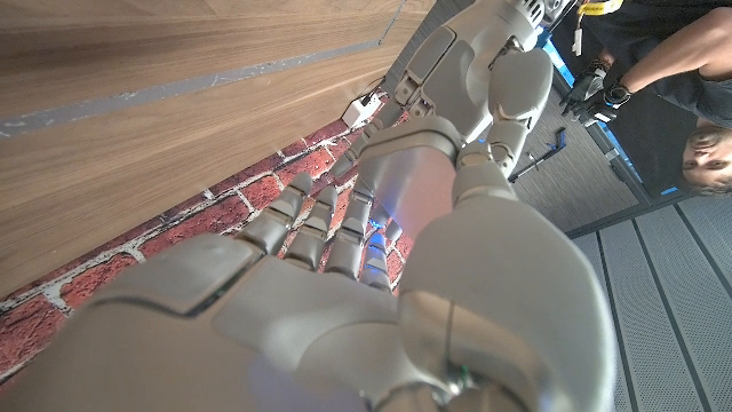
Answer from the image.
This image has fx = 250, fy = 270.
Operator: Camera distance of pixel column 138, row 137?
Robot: 11.6 inches
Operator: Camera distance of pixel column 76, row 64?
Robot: 7.8 inches
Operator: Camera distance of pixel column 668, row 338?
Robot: 43.3 inches
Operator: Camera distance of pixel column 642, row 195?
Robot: 60.8 inches
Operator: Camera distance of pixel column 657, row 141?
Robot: 54.4 inches
